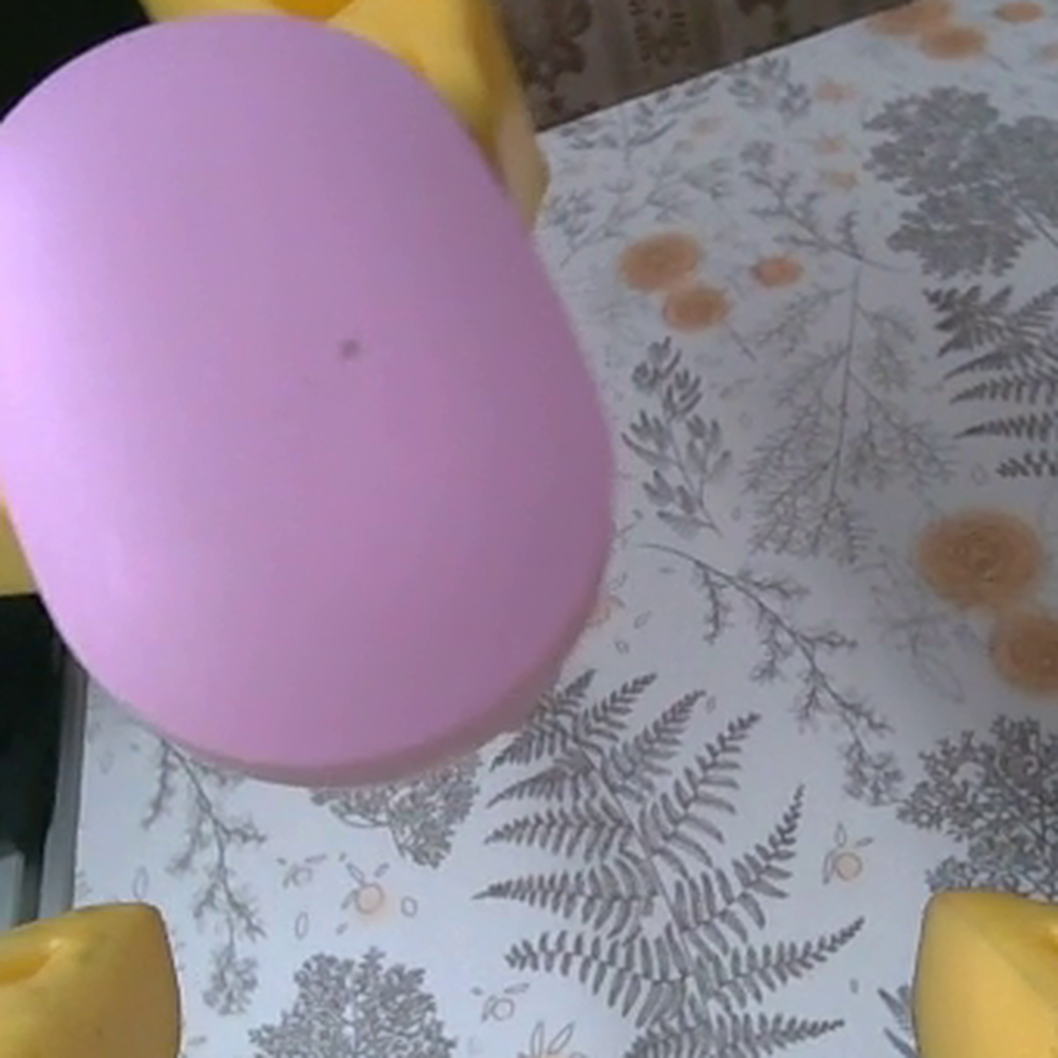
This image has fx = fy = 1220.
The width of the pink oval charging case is 40 millimetres.
